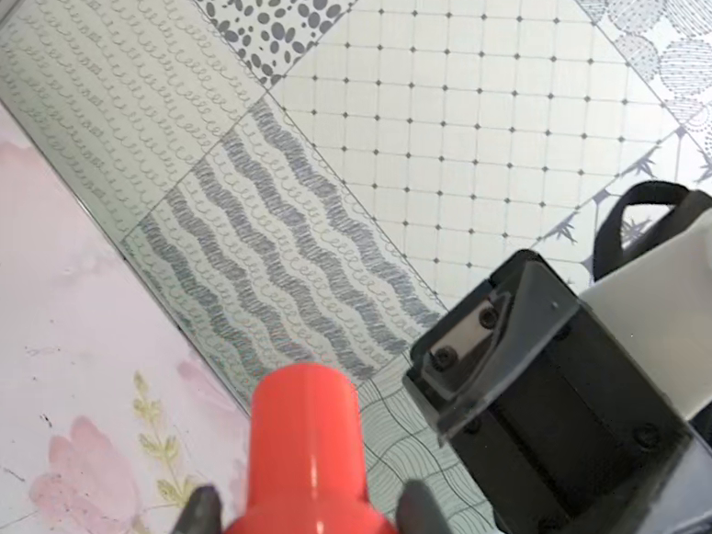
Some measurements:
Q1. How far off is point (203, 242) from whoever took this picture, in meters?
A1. 0.85 m

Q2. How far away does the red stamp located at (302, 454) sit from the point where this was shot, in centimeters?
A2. 10 cm

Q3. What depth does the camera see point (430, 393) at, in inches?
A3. 9 in

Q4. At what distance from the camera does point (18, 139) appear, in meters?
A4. 0.73 m

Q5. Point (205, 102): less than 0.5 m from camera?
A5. nope

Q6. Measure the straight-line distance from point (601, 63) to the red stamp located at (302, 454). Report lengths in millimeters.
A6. 723 mm

